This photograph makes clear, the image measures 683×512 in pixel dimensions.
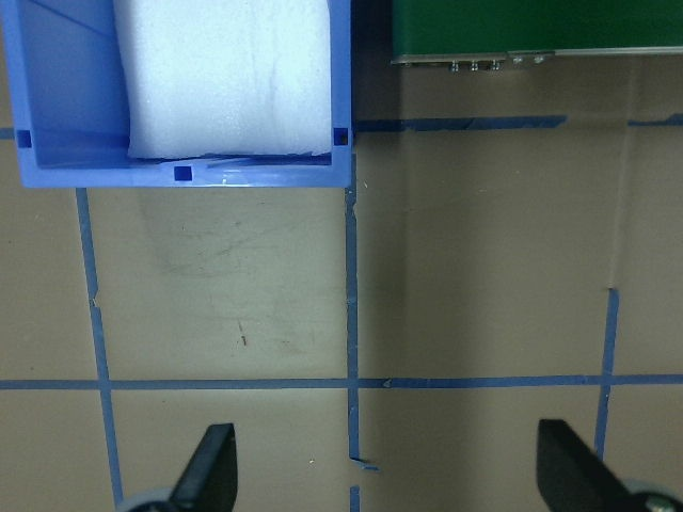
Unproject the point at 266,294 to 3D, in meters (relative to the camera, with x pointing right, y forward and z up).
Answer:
(-0.073, 0.452, -0.036)

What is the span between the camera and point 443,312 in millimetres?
452

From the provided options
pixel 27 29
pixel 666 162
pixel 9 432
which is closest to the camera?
pixel 27 29

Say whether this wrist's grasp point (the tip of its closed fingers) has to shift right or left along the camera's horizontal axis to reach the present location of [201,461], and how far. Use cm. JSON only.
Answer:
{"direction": "left", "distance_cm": 4.8}

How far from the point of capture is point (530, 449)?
1.579 feet

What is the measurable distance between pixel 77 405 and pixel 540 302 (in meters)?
0.451

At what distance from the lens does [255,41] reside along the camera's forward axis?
15.08 inches

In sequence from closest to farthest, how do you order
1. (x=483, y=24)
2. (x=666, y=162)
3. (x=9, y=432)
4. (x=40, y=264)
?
(x=483, y=24) < (x=666, y=162) < (x=40, y=264) < (x=9, y=432)

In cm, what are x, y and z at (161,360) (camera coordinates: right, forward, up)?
(-17.5, 46.7, -9.9)

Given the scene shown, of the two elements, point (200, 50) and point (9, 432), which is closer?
point (200, 50)

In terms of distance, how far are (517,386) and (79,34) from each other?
46.1 centimetres

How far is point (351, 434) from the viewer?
0.481 meters

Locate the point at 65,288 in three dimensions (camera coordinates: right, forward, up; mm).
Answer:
(-258, 453, -31)

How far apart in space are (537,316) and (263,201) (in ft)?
0.883

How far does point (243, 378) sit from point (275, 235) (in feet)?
0.468

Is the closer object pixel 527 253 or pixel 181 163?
pixel 181 163

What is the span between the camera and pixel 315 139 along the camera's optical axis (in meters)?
0.396

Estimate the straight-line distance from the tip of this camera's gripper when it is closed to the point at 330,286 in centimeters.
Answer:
29.1

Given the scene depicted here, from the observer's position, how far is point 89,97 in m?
0.351

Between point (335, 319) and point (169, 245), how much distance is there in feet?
0.539

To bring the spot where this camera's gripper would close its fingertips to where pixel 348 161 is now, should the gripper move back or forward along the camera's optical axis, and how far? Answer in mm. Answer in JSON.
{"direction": "forward", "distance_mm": 128}

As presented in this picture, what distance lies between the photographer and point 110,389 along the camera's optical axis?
18.68 inches

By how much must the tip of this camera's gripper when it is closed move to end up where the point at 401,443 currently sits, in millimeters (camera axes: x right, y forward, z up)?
(42, 321, -125)

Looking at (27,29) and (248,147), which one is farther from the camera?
(248,147)

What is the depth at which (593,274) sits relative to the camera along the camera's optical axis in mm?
442

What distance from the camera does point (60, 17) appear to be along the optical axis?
319 mm

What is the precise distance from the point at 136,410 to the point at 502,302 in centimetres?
36.4
